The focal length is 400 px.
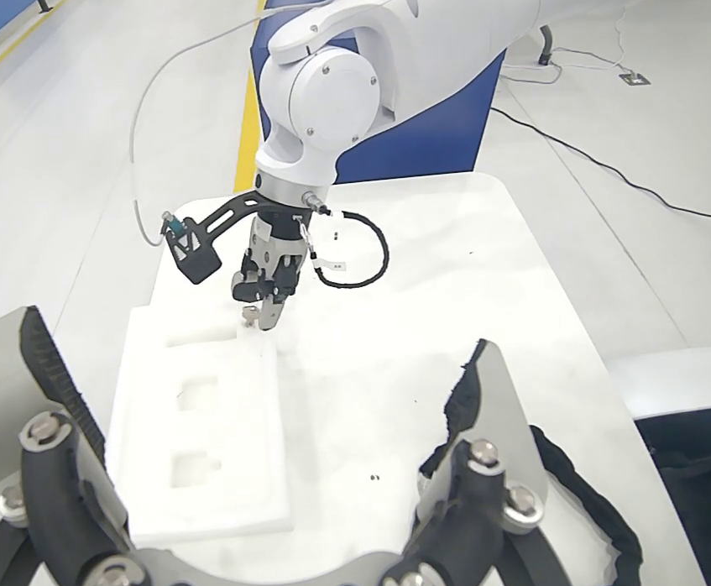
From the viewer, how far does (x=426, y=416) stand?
479mm

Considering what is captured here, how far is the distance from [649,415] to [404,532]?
583mm

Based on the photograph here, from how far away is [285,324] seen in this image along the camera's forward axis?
1.837 ft

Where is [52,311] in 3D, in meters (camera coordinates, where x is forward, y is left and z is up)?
(1.291, 1.115, -0.061)

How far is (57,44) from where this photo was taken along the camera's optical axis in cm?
308.1

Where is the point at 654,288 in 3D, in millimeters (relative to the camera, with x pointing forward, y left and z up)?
(1435, -932, 12)

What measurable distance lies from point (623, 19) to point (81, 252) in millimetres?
3495

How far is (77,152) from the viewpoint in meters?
1.99

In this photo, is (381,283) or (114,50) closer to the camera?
(381,283)

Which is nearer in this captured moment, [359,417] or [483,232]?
[359,417]

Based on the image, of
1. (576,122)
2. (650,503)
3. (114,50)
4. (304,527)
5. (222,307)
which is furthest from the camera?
(114,50)

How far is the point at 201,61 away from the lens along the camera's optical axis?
8.743 ft

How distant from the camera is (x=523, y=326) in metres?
0.57

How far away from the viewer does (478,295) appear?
1.977ft

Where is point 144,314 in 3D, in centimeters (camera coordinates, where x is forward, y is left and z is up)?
(51.7, 29.1, -2.8)

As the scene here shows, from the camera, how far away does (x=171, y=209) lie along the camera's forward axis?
1682 millimetres

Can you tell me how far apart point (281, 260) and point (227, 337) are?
16.5cm

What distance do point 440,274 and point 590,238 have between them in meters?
1.19

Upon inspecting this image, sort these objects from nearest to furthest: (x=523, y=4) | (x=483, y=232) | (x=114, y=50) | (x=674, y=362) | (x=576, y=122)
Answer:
1. (x=523, y=4)
2. (x=483, y=232)
3. (x=674, y=362)
4. (x=576, y=122)
5. (x=114, y=50)

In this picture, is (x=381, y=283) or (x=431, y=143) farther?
(x=431, y=143)

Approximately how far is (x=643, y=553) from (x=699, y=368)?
595 mm

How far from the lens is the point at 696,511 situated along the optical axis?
0.72m

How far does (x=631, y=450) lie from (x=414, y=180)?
52.0 cm
